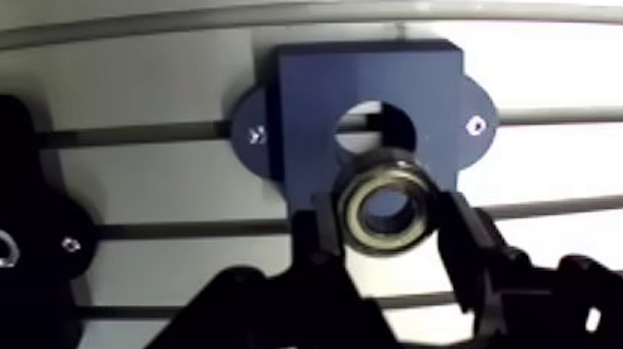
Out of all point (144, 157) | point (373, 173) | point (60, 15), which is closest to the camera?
point (373, 173)

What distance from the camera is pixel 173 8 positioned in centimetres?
23.1

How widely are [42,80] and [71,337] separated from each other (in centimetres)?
14.0

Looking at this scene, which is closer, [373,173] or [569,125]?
[373,173]

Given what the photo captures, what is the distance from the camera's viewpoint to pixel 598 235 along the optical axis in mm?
289

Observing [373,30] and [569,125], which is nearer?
[373,30]

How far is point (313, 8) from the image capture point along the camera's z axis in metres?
0.238

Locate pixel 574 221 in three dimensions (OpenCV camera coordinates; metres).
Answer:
(0.141, 0.026, 0.285)

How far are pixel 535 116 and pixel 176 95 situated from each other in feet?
0.553

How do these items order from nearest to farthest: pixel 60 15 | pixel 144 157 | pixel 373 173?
pixel 373 173 → pixel 60 15 → pixel 144 157

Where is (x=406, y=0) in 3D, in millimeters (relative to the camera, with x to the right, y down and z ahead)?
(41, -73, 235)

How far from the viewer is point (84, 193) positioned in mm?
264

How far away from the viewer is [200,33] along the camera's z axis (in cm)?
23.6

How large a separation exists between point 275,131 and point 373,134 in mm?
45

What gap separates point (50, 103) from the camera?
9.61 inches

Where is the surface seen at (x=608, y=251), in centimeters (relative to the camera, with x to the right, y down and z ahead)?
(16.9, 4.5, 29.4)

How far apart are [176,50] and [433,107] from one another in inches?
4.35

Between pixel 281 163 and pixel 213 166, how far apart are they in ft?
0.119

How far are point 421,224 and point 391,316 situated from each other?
13.7 cm

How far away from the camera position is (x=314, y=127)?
0.229 m

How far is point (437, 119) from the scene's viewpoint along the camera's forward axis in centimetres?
23.1

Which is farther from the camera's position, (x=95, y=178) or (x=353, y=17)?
(x=95, y=178)

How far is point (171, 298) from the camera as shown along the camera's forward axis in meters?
0.289
